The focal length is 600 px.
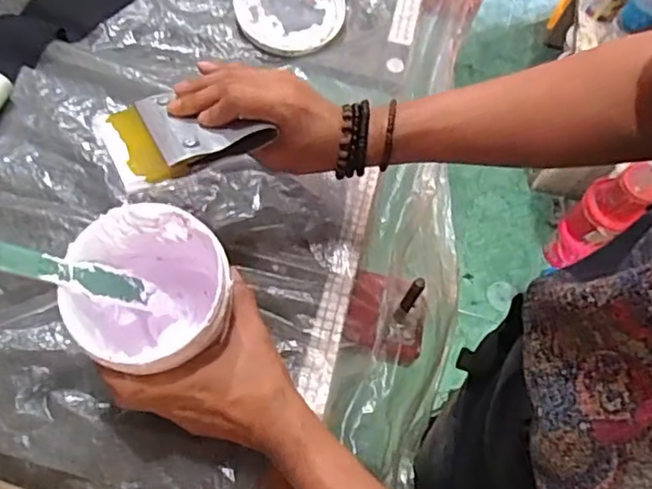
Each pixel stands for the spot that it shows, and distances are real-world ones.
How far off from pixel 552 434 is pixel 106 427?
356 mm

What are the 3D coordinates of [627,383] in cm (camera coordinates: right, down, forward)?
(13.6, 6.3, 28.5)

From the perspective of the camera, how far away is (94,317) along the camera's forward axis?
0.482 meters

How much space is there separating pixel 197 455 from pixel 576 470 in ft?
0.996

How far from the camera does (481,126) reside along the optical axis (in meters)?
0.496

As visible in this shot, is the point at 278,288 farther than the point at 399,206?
No

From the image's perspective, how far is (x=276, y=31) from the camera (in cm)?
73.7

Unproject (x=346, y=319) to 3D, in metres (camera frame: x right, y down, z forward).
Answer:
(0.019, 0.073, 0.581)

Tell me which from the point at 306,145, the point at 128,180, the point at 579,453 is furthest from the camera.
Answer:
the point at 306,145

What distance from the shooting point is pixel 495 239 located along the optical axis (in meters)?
1.687

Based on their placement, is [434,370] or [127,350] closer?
[127,350]

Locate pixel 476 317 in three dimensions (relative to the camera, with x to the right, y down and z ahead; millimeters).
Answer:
(385, 191, 1590)

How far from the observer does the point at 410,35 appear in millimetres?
768

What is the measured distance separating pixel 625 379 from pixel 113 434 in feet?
1.283

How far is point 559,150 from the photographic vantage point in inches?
19.22

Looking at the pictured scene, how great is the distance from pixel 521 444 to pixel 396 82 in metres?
0.461

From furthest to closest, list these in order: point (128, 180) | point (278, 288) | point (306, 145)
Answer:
point (278, 288), point (306, 145), point (128, 180)

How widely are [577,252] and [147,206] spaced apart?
133.4cm

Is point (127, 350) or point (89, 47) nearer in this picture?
point (127, 350)

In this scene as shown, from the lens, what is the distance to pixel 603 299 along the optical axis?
277mm

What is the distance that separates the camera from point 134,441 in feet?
1.618

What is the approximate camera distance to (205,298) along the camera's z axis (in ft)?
1.785

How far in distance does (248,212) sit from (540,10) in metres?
1.921
